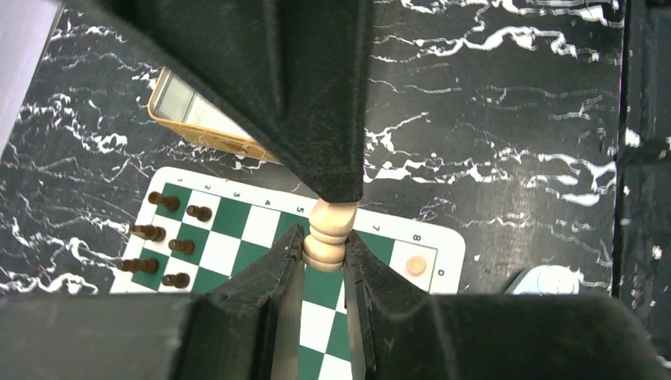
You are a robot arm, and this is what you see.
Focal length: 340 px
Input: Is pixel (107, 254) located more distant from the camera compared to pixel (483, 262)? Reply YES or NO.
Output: YES
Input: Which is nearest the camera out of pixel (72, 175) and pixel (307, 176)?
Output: pixel (307, 176)
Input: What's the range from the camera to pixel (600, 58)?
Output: approximately 302 millimetres
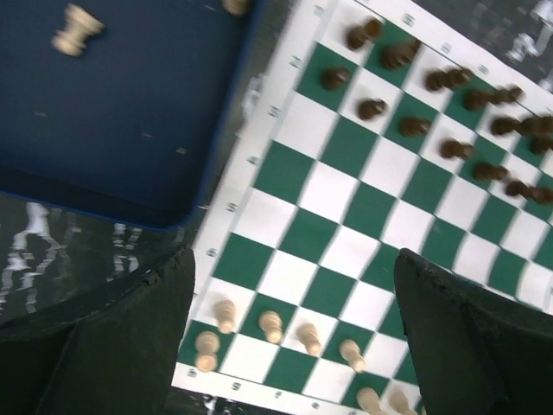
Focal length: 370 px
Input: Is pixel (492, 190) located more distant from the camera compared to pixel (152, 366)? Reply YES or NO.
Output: YES
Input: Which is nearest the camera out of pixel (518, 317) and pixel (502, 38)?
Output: pixel (518, 317)
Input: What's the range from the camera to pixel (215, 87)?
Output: approximately 253 millimetres
